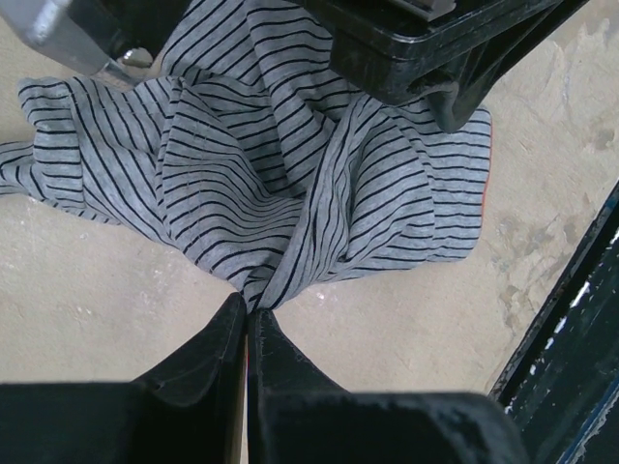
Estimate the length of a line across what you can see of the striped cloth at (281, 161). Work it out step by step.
Physical span ≈ 20.8 cm
Edges: (72, 78), (477, 239)
Span in pixels = √((477 − 72)² + (239 − 78)²) = 436 px
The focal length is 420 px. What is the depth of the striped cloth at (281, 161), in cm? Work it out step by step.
Distance = focal length × physical span / span in pixels = 420 × 20.8 / 436 = 20.0 cm
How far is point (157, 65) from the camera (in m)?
0.20
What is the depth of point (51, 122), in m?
0.18
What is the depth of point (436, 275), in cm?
25.1
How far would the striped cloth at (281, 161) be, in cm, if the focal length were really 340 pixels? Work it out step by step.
Distance = focal length × physical span / span in pixels = 340 × 20.8 / 436 = 16.2 cm
